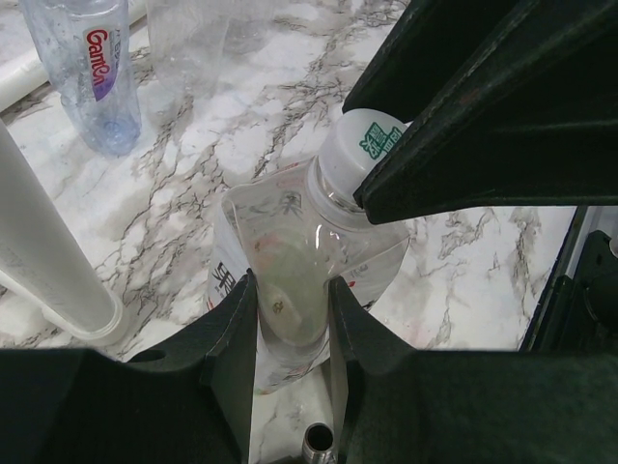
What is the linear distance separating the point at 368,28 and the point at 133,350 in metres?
0.47

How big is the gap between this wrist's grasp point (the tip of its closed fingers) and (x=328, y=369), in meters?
0.18

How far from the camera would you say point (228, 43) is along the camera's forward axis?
16.37 inches

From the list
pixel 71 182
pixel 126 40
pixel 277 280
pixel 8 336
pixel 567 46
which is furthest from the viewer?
pixel 71 182

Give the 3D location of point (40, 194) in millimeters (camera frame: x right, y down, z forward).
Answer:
(-81, -12, 112)

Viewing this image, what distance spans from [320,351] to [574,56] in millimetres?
117

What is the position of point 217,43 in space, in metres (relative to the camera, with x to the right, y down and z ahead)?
(-0.090, -0.184, 0.356)

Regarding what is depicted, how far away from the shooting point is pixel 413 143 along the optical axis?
8.6 centimetres

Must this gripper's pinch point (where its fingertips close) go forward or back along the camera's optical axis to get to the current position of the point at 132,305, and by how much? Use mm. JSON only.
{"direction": "forward", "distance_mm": 136}

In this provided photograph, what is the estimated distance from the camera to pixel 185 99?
1.221 feet

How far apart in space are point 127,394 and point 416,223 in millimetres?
375

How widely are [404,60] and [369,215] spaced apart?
0.04m

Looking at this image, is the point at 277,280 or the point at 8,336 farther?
the point at 8,336

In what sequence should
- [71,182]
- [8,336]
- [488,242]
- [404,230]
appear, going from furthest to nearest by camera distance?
[488,242]
[71,182]
[8,336]
[404,230]

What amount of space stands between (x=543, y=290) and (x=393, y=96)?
1.274 feet

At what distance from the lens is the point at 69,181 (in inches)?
12.13

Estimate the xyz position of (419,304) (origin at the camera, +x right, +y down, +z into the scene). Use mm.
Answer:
(102, 64, 358)

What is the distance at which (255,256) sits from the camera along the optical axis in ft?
0.46

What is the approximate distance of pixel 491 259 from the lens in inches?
15.92

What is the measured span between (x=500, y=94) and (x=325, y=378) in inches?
10.84

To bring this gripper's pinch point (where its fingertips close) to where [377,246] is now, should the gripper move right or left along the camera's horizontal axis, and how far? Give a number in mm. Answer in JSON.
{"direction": "right", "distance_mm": 32}

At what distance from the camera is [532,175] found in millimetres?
94

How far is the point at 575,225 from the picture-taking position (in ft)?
1.52

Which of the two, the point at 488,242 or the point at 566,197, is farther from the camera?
the point at 488,242

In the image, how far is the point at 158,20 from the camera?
317mm

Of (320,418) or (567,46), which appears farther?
(320,418)

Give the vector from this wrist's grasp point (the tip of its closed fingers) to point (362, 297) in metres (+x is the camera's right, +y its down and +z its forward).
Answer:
(0.029, 0.007, 0.016)
